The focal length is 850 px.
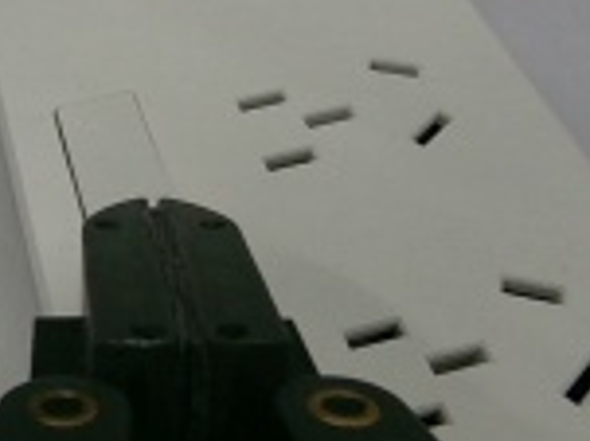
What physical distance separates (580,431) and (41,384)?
0.073m

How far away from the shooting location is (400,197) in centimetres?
13.4

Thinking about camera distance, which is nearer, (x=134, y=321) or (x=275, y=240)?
(x=134, y=321)

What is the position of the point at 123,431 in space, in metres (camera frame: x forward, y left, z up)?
(0.067, 0.014, -0.017)

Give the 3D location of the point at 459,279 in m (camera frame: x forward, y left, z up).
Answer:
(0.127, -0.022, -0.008)

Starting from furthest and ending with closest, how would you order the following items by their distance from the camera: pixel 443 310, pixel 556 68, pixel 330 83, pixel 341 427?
pixel 556 68 → pixel 330 83 → pixel 443 310 → pixel 341 427

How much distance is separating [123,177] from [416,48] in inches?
2.18

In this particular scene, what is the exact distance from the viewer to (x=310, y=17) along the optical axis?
0.505ft

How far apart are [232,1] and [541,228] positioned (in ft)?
0.211

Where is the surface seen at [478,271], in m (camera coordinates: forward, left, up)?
(0.128, -0.024, -0.007)

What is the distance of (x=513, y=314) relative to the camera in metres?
0.125

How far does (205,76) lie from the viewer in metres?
0.144

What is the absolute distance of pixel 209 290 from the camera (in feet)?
0.277

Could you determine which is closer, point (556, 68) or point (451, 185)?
point (451, 185)

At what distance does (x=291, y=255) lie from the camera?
0.126 m

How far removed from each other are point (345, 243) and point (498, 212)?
0.023 m

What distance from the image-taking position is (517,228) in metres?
0.133

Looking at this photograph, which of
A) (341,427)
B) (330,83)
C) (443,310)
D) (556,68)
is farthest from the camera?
(556,68)

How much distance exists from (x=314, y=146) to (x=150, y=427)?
6.9 cm

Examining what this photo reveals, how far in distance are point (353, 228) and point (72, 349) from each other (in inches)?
2.23

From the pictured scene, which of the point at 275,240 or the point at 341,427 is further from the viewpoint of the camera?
the point at 275,240

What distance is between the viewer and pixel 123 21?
149 millimetres

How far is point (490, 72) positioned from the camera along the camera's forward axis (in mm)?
150
